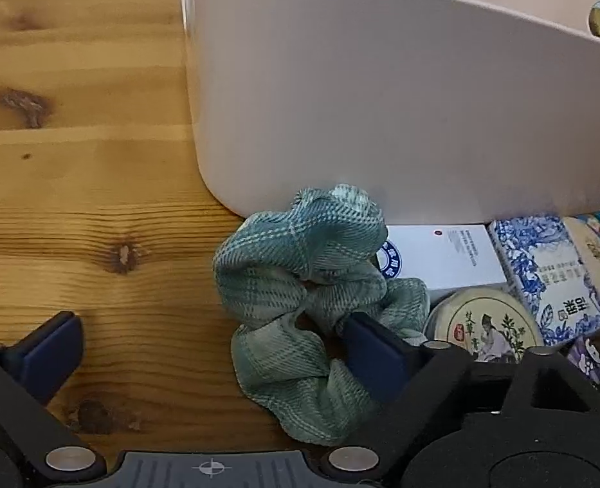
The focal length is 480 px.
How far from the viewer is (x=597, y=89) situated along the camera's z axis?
137 millimetres

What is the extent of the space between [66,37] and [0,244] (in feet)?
0.509

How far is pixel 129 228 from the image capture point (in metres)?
0.188

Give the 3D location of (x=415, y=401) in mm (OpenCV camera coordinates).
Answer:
(22, 29, 83)

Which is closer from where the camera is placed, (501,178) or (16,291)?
(16,291)

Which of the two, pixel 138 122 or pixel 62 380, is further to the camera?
pixel 138 122

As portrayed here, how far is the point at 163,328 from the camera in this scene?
0.168 metres

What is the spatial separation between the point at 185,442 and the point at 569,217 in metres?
0.208

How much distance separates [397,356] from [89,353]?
10.7 cm

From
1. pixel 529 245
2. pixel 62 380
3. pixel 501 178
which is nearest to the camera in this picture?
pixel 62 380

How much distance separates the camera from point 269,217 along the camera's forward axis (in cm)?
14.2

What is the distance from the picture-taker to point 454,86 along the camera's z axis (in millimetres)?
130

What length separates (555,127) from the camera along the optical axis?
15.4 centimetres

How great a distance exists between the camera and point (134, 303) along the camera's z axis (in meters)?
0.170

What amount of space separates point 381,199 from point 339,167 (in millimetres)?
29

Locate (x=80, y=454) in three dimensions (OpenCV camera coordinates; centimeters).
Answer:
(-3.1, 3.2, 6.1)

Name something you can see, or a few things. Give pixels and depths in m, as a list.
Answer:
- green checked scrunchie [298, 272]: 0.143 m
- tall beige bin [407, 73]: 0.124 m

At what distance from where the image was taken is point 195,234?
19.3 centimetres
